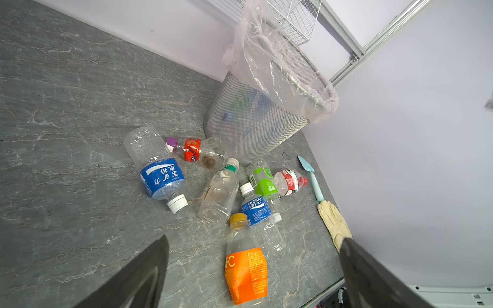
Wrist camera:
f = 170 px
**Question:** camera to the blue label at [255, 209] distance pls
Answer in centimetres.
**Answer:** 41.1 cm

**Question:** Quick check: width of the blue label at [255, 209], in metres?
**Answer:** 0.056 m

